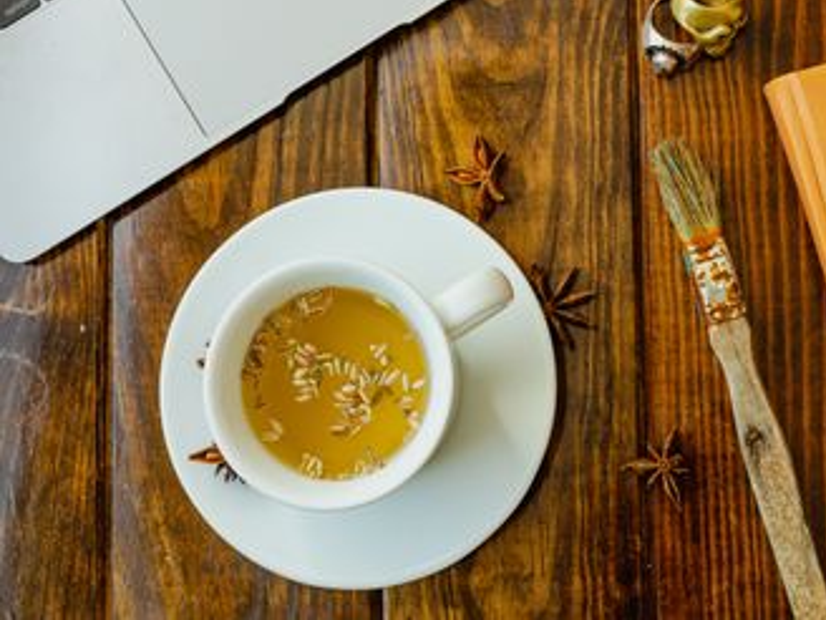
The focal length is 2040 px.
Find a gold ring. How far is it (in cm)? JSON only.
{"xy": [708, 13], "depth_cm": 72.5}
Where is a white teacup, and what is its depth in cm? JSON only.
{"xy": [419, 318], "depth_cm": 67.8}
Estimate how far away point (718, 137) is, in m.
0.735
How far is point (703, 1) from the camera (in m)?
0.735
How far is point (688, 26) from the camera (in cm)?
72.9
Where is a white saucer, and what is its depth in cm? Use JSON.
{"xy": [474, 432], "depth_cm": 71.0}
